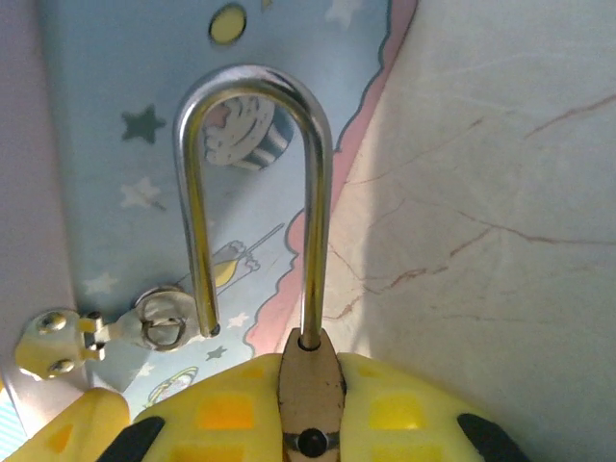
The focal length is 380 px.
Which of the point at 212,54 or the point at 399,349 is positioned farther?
the point at 399,349

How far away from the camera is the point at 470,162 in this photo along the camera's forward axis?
0.210 feet

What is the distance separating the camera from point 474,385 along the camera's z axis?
6.9cm

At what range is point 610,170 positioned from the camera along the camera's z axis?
0.157 ft

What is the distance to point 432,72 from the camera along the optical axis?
68mm

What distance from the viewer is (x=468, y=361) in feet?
0.23

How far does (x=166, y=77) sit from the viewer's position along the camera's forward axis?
0.06m

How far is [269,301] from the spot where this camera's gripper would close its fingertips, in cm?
3.0

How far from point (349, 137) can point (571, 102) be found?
4.2cm

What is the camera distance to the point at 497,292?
63 millimetres

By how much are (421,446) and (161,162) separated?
0.219 feet

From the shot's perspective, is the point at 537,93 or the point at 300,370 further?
the point at 300,370

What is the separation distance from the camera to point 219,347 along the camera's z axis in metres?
0.12

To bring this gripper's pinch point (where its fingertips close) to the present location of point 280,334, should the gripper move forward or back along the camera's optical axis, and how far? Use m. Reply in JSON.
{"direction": "forward", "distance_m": 0.033}

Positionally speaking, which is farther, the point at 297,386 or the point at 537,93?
the point at 297,386

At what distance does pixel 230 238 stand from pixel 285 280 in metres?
0.03

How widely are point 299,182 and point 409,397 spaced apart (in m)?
0.05

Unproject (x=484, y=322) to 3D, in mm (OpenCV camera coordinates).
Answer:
(32, 16, 65)

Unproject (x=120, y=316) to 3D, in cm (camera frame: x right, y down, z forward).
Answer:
(-4.6, 2.1, 9.5)

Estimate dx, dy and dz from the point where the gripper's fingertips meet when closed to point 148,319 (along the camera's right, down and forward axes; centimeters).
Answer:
(-4.2, -1.2, 0.7)

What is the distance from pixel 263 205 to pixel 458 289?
0.05 meters

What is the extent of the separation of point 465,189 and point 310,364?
46 mm

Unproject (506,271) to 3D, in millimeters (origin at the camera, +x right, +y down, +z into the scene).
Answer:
(33, 6, 61)

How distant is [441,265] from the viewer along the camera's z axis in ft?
0.23

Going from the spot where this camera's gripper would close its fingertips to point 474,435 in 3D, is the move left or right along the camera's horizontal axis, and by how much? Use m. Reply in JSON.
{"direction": "right", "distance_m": 0.025}
